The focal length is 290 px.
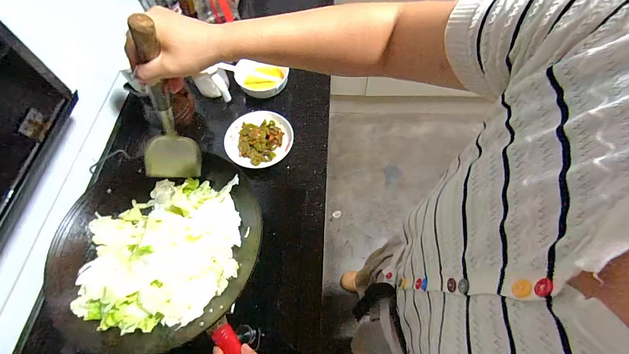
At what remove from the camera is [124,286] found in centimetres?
47.7

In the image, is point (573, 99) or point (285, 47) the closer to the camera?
point (573, 99)

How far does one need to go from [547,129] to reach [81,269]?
70.2 centimetres

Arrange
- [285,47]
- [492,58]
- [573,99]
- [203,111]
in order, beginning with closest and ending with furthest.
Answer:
[573,99] < [492,58] < [285,47] < [203,111]

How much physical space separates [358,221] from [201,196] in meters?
1.04

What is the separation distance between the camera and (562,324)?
0.17 m

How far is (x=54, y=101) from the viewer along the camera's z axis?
0.56 metres

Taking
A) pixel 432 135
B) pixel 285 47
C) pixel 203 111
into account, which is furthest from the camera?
pixel 432 135

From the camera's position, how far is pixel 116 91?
2.547ft

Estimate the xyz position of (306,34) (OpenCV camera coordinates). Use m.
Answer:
(-0.010, -0.172, 0.351)

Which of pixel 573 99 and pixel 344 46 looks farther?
pixel 344 46

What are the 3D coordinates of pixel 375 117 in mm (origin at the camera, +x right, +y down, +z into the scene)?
(376, -364, 1782)

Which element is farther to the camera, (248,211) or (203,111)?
(203,111)

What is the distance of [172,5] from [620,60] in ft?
3.38

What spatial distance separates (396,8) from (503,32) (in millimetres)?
149

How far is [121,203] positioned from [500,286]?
66.7cm

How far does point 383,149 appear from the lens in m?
1.72

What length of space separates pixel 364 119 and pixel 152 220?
56.47 inches

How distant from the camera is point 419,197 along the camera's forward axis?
1.57 m

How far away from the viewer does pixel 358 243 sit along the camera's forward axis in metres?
1.46

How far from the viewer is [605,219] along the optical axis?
16.3cm

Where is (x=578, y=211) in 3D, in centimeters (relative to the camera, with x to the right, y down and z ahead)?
(16.3, 2.2, 18.0)

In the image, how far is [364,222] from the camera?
1504mm
